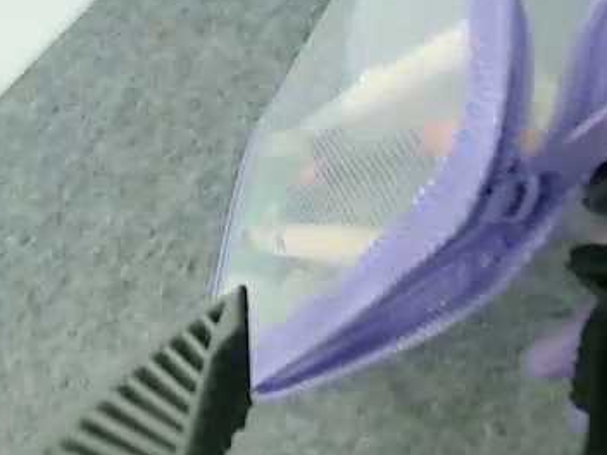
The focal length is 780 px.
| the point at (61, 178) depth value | 394 mm |
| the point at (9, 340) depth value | 355 mm |
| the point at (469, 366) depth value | 260 mm |
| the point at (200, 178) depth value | 353 mm |
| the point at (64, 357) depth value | 336 mm |
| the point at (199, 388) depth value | 106 mm |
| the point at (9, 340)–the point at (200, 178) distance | 112 mm |
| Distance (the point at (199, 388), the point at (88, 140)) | 316 mm |
